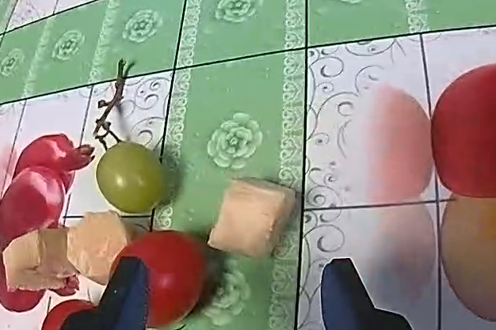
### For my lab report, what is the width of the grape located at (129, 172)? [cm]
roughly 2.6cm

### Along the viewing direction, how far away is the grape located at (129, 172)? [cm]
roughly 17.8cm

